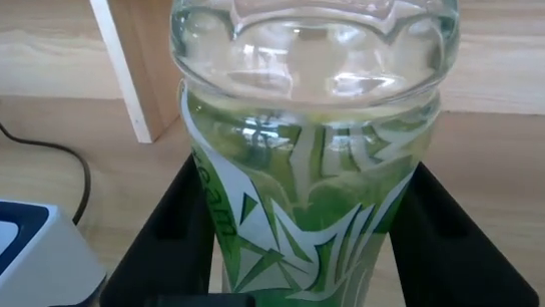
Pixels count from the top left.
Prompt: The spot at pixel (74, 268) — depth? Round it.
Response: about 18 cm

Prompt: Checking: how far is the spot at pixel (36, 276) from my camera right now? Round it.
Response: about 16 cm

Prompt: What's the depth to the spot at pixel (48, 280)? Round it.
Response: about 17 cm

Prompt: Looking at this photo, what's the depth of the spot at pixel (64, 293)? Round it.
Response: about 18 cm

